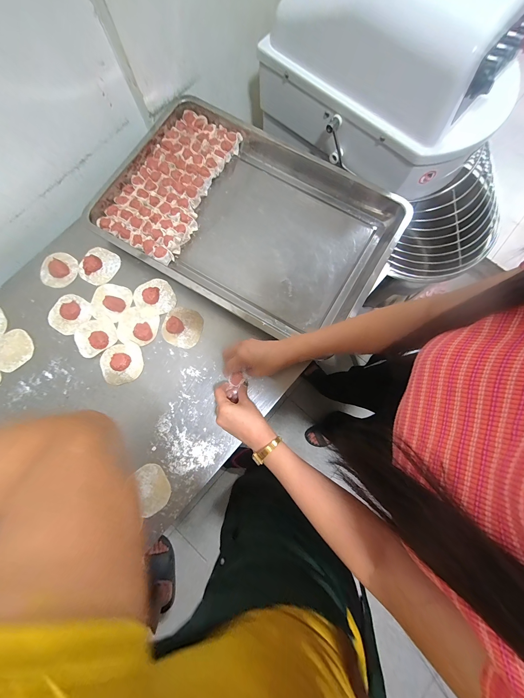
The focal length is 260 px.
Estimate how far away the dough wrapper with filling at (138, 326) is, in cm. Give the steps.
Endpoints: (118, 322), (157, 332)
Actual span ≈ 8.3 cm
Apparent span = √((157 − 118)² + (332 − 322)²) = 40 px
Depth = focal length × actual span / apparent span = 260 × 8.3 / 40 = 54.0 cm
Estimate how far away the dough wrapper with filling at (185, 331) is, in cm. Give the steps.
Endpoints: (183, 307), (183, 349)
Actual span ≈ 8.5 cm
Apparent span = 349 − 307 = 42 px
Depth = focal length × actual span / apparent span = 260 × 8.5 / 42 = 52.6 cm
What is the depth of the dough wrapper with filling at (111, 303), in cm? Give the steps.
Endpoints: (92, 295), (129, 307)
Actual span ≈ 8.1 cm
Apparent span = √((129 − 92)² + (307 − 295)²) = 39 px
Depth = focal length × actual span / apparent span = 260 × 8.1 / 39 = 54.0 cm
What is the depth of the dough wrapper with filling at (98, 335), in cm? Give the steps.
Endpoints: (77, 347), (114, 324)
Actual span ≈ 8.8 cm
Apparent span = √((114 − 77)² + (347 − 324)²) = 44 px
Depth = focal length × actual span / apparent span = 260 × 8.8 / 44 = 52.0 cm
